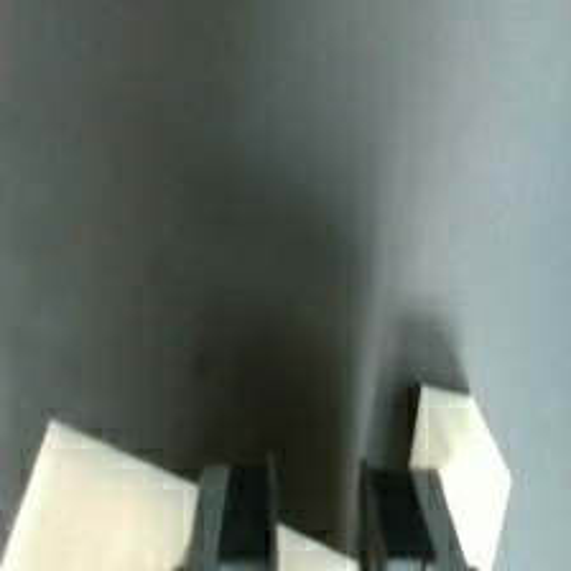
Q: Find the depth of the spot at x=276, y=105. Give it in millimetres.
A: 137 millimetres
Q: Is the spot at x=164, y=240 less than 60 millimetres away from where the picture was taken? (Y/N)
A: N
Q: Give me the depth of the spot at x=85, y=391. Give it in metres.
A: 0.158 metres
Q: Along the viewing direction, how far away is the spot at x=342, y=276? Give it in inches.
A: 5.9 inches
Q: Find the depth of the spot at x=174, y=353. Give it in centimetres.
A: 15.5 centimetres
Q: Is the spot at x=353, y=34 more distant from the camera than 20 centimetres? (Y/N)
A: N
